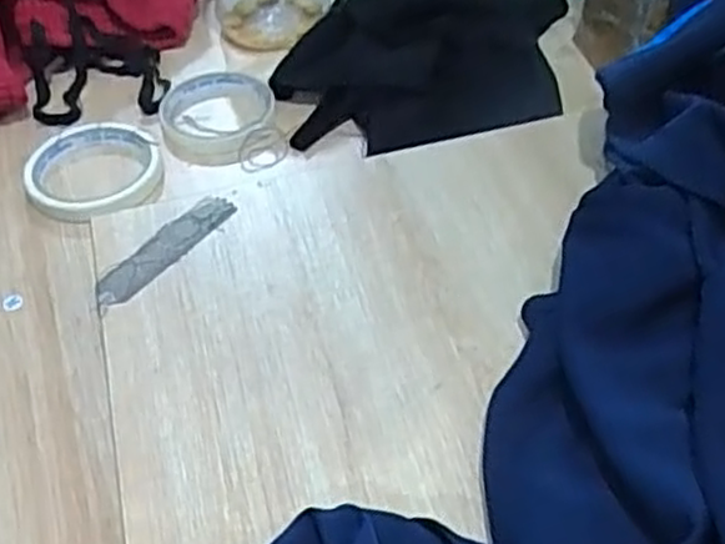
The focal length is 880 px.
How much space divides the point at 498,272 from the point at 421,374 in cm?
8.4

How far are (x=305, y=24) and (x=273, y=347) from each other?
37.5 centimetres

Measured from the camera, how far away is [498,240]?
1.689ft

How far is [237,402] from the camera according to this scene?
0.443 m

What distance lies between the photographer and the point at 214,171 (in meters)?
0.630

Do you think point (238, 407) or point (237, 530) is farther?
point (238, 407)

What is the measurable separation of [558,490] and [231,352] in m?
0.183

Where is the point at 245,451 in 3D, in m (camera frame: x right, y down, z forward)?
(-0.057, 0.086, 0.424)

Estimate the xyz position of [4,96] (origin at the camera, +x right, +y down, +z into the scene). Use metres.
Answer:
(-0.271, -0.133, 0.661)

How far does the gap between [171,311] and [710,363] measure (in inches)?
10.87

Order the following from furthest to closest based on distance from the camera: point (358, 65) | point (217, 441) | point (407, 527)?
point (358, 65), point (217, 441), point (407, 527)

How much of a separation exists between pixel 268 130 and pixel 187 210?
0.137 meters

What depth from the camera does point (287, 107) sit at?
2.174 ft

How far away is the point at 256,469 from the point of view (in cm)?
41.6

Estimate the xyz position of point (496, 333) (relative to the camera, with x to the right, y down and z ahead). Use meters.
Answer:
(0.069, 0.032, 0.458)

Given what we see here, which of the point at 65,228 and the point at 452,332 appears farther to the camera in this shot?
the point at 65,228

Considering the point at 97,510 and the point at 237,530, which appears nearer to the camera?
the point at 237,530

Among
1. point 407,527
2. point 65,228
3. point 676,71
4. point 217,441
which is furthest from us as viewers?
point 65,228

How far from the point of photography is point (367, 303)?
48.3cm

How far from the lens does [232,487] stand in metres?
0.409

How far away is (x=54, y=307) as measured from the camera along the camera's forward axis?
21.40 inches

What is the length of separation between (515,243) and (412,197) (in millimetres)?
71

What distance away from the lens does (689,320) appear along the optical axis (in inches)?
16.51
